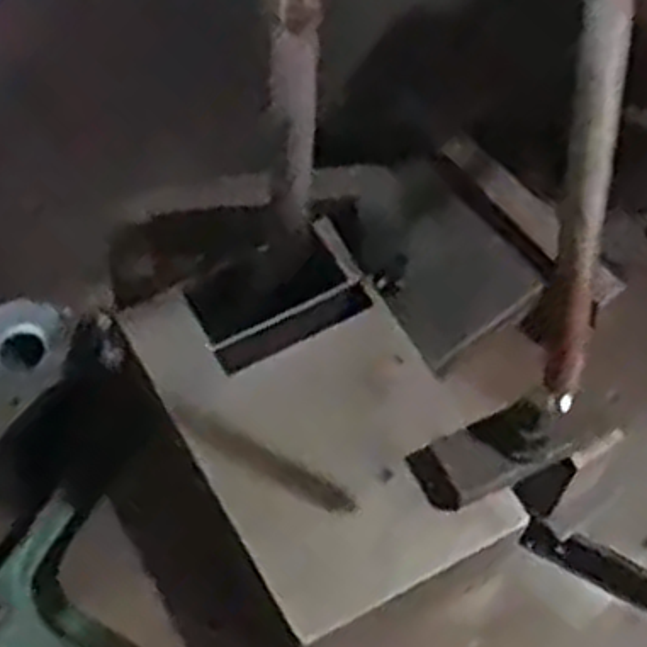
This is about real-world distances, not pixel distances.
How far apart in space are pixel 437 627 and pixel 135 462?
0.170 metres

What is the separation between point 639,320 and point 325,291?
19.3 centimetres

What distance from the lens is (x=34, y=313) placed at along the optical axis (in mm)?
638

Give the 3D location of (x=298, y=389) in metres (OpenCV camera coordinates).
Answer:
(-0.012, 0.031, 0.551)

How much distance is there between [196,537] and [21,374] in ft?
0.431

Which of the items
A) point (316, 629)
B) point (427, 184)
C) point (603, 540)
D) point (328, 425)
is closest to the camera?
point (316, 629)

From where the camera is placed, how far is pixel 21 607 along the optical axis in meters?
0.598

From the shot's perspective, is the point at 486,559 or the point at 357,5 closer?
the point at 486,559

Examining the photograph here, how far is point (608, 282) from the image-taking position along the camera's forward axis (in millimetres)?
610

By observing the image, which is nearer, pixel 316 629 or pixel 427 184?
pixel 316 629

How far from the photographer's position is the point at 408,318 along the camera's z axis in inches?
26.36

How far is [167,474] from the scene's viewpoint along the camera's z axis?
584mm

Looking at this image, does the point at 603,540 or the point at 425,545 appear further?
the point at 603,540

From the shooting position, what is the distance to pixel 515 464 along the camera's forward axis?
511 mm

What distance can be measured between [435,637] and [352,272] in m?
0.183

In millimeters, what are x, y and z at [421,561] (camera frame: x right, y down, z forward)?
(43, 104, 512)

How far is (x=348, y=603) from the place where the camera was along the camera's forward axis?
50.1cm

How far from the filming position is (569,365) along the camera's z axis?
398mm

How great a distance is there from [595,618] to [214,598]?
18.5 centimetres

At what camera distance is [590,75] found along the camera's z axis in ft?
1.092

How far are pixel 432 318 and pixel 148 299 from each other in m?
0.179

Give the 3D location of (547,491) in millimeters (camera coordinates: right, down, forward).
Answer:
(110, 83, 582)

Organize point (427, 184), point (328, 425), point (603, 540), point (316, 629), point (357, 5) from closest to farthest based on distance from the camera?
point (316, 629) → point (328, 425) → point (603, 540) → point (427, 184) → point (357, 5)
